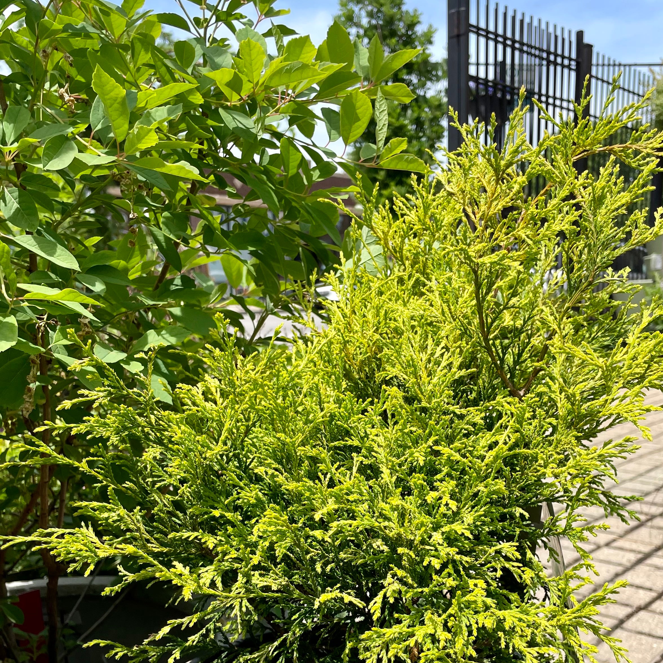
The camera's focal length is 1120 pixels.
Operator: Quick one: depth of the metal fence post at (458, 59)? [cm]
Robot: 476.1 centimeters
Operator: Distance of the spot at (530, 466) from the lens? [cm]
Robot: 96.5 centimeters
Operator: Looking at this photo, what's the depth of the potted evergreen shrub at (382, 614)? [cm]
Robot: 97.1 centimeters
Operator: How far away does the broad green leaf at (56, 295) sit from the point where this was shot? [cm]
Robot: 96.5 centimeters
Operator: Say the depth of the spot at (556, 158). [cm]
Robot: 104.9 centimeters
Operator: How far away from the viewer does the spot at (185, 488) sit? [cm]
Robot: 102.1 centimeters
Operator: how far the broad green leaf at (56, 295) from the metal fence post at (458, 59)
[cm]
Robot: 415.7 centimeters
